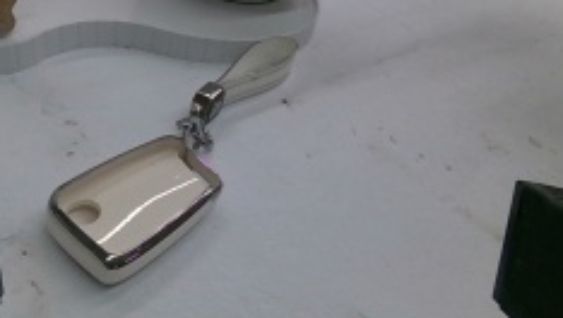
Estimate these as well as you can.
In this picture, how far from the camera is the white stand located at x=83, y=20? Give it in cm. 27cm.
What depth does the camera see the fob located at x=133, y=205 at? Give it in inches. 7in.
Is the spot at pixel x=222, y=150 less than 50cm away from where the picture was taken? Yes.
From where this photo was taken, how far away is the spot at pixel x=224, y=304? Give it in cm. 18cm.
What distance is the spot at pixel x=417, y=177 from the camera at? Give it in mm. 268mm.
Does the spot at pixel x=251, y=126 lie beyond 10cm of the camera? Yes.
